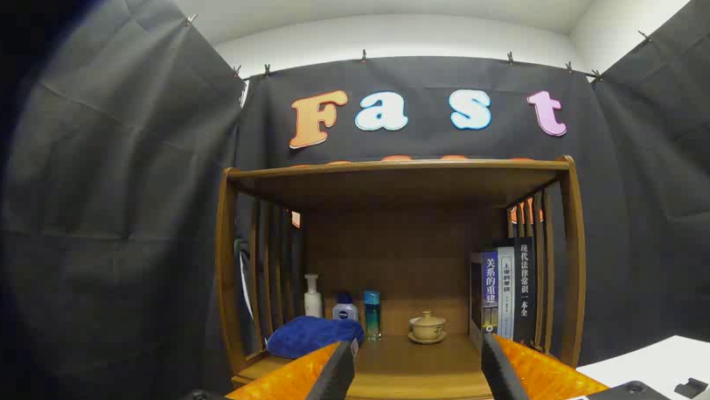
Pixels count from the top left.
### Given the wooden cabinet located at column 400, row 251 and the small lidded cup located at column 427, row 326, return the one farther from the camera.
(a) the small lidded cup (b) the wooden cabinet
b

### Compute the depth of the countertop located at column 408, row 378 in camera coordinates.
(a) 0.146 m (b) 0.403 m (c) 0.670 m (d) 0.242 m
b

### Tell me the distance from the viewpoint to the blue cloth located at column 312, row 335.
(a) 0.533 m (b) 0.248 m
a

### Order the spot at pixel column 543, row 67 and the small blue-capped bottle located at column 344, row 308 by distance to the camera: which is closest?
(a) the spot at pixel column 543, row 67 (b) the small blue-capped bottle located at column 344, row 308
b

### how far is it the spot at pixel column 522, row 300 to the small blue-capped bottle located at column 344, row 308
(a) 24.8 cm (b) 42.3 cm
b

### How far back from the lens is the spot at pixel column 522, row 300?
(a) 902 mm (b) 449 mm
b

